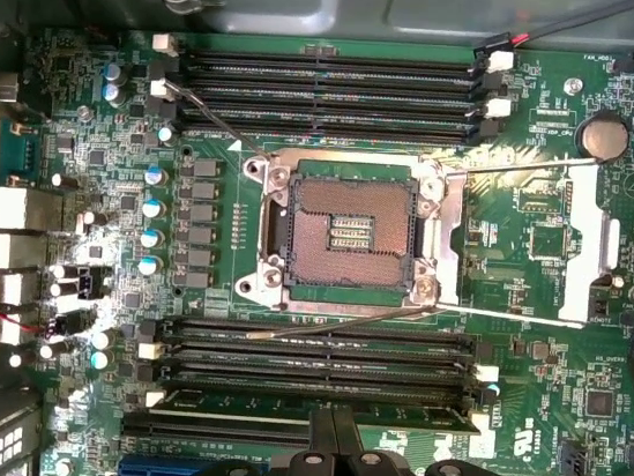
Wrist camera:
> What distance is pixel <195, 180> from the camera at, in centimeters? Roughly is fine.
Close to 21 cm.
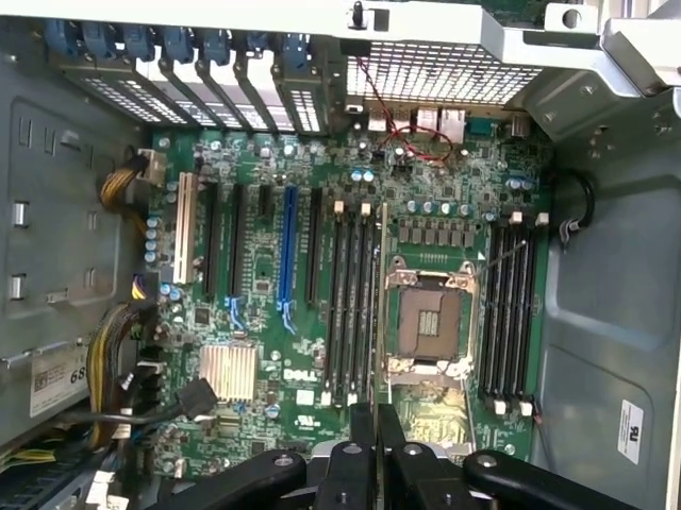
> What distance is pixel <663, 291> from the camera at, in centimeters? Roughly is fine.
Close to 21 cm.
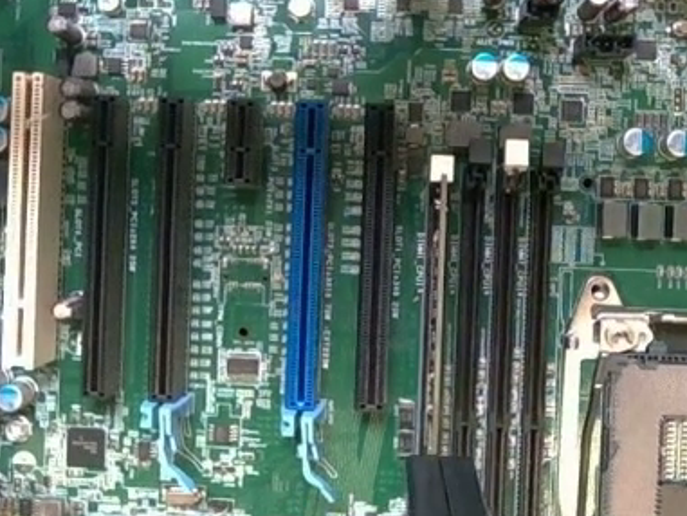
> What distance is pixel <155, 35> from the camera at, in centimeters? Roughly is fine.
Close to 22 cm.
